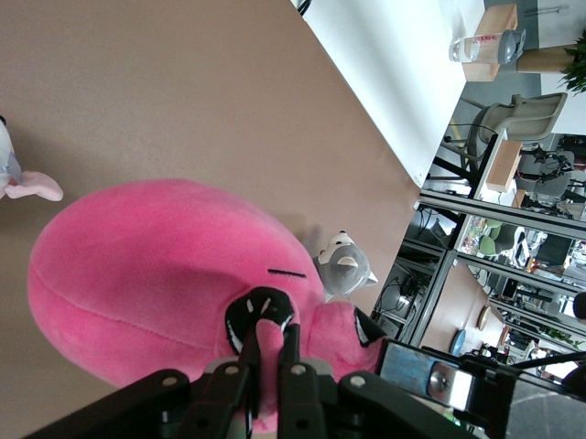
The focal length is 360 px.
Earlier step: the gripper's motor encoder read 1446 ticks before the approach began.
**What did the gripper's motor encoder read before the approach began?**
1446 ticks

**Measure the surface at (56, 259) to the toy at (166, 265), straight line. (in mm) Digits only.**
53

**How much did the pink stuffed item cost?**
I can't tell its price from the photo.

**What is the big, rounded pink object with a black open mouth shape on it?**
A plush toy

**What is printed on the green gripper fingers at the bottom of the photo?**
The gripper at the bottom is black, not green, and no printing is visible on it.

